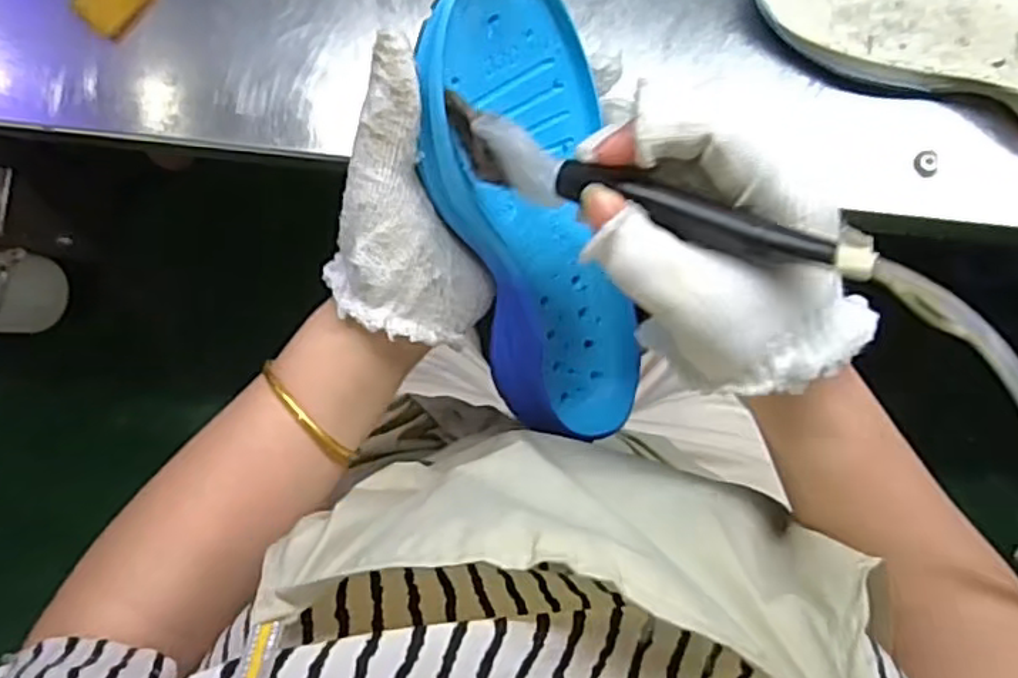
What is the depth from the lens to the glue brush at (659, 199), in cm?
28.1
